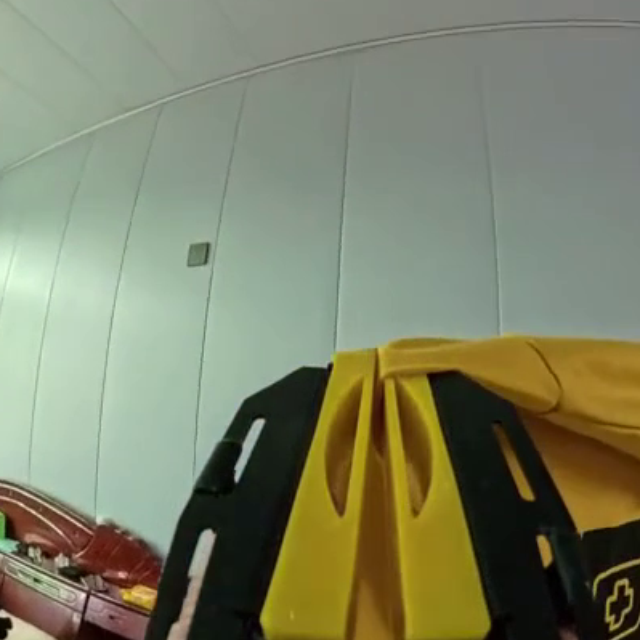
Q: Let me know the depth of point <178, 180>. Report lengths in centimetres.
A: 234.6 cm
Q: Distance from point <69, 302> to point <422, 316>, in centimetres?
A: 201.6 cm
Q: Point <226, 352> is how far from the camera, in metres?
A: 1.955 m
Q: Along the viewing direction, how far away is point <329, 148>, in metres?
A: 2.036 m
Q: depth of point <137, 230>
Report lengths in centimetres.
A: 237.1 cm
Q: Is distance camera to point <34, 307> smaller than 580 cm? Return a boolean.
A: true
